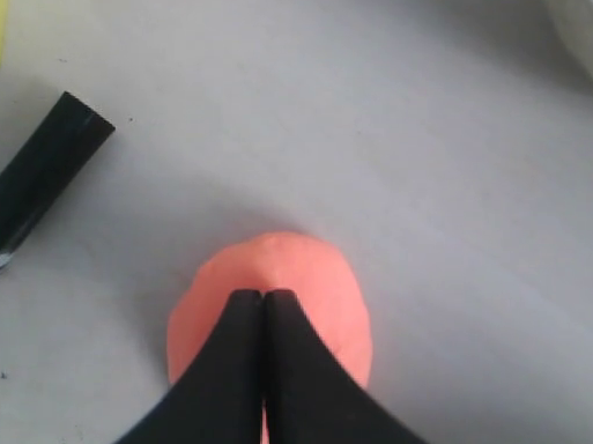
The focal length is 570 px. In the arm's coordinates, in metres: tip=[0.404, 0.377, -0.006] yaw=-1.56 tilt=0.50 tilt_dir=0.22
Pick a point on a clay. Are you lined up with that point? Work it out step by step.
Clay: at (317, 279)
Spot straight below the gripper: (273, 321)
Error right in the picture ≈ 0.011 m
Error up in the picture ≈ 0.011 m
Picture right, in the arm's axes = (cos(yaw), sin(yaw)) = (cos(-1.56), sin(-1.56)) = (0.011, -1.000)
Picture up, in the arm's axes = (-sin(yaw), cos(yaw)) = (1.000, 0.011)
Move = error right * picture right + error up * picture up = 0.011 * (0.011, -1.000) + 0.011 * (1.000, 0.011) = (0.011, -0.011) m
New position = tip + move = (0.404, 0.377) + (0.011, -0.011) = (0.415, 0.366) m
Distance to move = sqrt(0.011^2 + (-0.011)^2) = 0.016 m
Lined up (within 0.02 m)? 0.016 < 0.02, so yes
